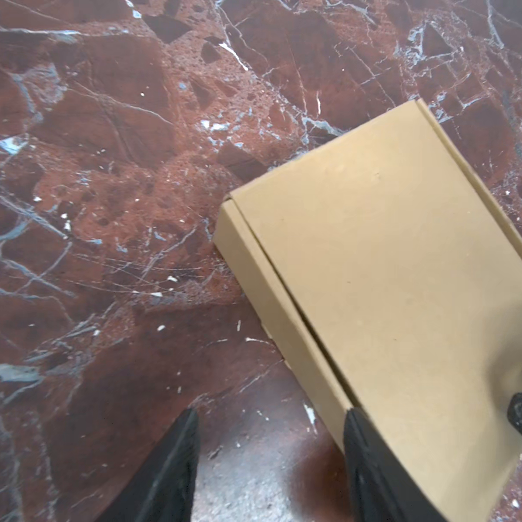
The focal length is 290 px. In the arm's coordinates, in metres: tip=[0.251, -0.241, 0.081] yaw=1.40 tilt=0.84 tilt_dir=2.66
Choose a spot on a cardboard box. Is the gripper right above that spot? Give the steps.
Cardboard box: pixel (399, 290)
Spot straight below the gripper: (230, 399)
Error right in the image ≈ 0.074 m
Error up in the image ≈ 0.050 m
Image right, in the arm's axes = (cos(yaw), sin(yaw)) = (cos(1.40), sin(1.40)) = (0.170, 0.985)
Image up, in the arm's axes = (-sin(yaw), cos(yaw)) = (-0.985, 0.170)
Move = error right * image right + error up * image up = 0.074 * (0.170, 0.985) + 0.050 * (-0.985, 0.170) = (-0.037, 0.081) m
Goal = tip + move = (0.251, -0.241) + (-0.037, 0.081) = (0.214, -0.160) m
Distance to move = sqrt((-0.037)^2 + 0.081^2) = 0.089 m
Lined up (within 0.02 m)? 0.089 >= 0.02, so no
